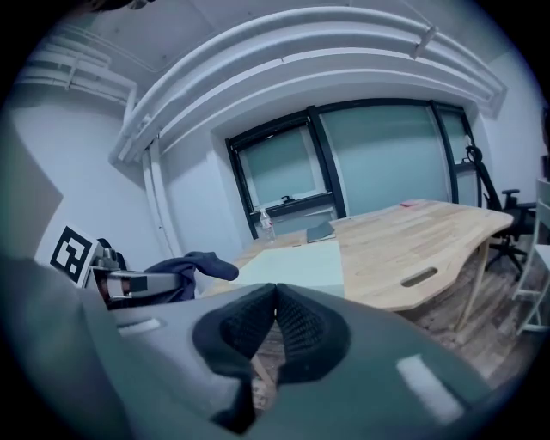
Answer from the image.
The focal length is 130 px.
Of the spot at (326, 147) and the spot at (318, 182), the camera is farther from the spot at (318, 182).
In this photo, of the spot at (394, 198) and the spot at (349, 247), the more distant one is the spot at (394, 198).
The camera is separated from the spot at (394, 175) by 40.8 inches.
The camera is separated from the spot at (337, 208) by 45.5 inches.
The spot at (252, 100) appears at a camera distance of 34.1 inches.
